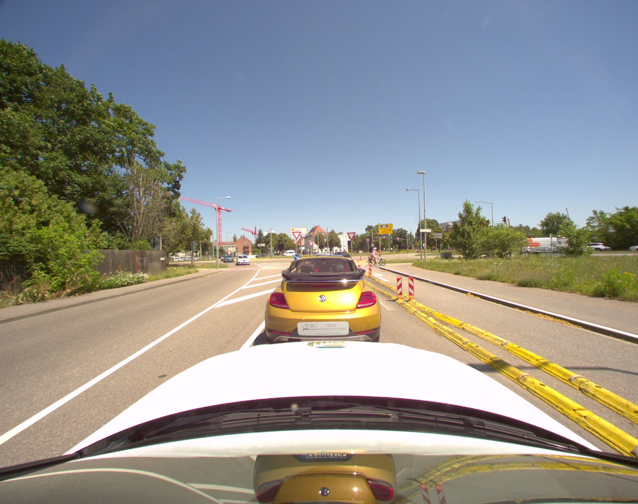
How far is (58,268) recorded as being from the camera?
973cm

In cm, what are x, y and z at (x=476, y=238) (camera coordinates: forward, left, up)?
(2271, -1452, 112)

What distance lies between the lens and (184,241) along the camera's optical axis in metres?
41.4

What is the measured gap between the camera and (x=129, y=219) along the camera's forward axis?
59.5 ft

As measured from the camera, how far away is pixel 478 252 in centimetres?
2337

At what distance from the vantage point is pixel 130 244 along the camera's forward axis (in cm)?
1605

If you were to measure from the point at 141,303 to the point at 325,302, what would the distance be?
8.26 meters

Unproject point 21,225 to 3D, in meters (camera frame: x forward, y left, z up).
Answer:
(10.90, 13.78, 1.13)

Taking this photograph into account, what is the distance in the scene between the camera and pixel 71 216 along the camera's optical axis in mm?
12264

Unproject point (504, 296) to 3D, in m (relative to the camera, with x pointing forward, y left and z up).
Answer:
(7.11, -5.39, -1.34)

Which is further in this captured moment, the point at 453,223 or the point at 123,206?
the point at 453,223

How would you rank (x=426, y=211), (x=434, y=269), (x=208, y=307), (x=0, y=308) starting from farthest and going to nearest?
(x=426, y=211) → (x=434, y=269) → (x=0, y=308) → (x=208, y=307)

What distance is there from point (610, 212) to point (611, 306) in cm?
6158

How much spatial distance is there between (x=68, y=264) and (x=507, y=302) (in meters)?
16.2

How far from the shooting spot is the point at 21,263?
9021 millimetres

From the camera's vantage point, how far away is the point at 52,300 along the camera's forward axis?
9122mm

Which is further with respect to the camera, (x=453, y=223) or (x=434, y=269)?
(x=453, y=223)

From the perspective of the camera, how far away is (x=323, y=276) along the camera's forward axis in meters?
3.94

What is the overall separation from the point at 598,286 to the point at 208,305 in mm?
11199

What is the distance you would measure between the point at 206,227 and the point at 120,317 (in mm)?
32170

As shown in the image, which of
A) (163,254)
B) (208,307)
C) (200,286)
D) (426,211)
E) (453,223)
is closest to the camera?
(208,307)

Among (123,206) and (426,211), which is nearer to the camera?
(123,206)

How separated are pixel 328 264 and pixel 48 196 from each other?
15.4 metres
